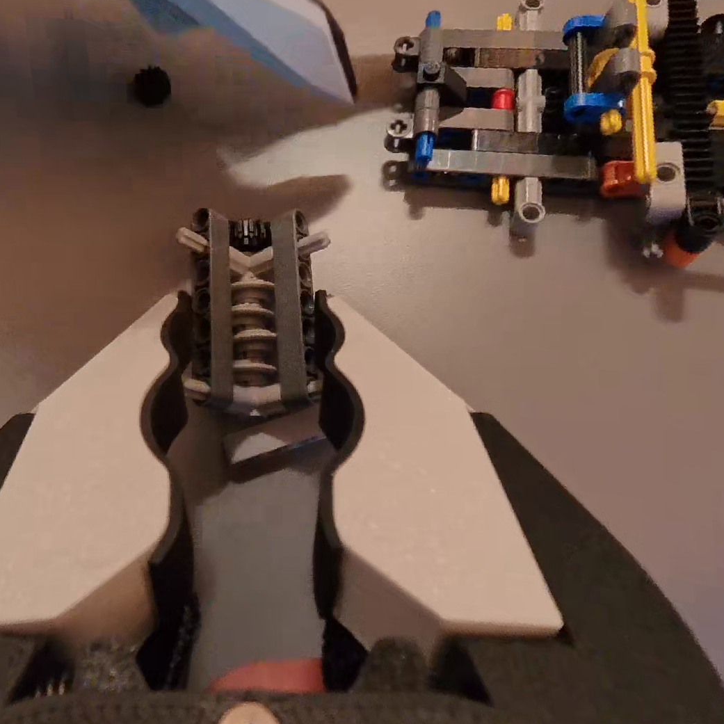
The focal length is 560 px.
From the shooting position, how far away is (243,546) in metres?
0.147

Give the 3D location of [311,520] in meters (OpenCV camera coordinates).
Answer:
(-0.015, 0.042, 0.151)

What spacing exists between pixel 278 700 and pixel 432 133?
0.160m

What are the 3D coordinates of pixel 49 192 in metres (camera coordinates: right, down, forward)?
(-0.110, -0.060, 0.177)

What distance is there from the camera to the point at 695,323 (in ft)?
0.580

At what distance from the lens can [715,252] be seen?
0.184 meters

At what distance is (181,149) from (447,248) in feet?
0.316

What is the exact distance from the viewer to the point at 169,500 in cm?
7.3

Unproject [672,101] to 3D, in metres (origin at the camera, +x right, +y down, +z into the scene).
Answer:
(0.083, -0.074, 0.176)

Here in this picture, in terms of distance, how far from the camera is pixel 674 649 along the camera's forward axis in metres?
0.069

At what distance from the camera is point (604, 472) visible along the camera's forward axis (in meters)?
0.161

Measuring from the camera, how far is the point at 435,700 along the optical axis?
0.181 feet

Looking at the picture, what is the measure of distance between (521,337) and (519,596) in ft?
0.359

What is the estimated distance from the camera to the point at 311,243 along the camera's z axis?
148 millimetres

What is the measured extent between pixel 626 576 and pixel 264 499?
0.096 metres

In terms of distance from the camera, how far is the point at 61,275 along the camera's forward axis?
168 mm
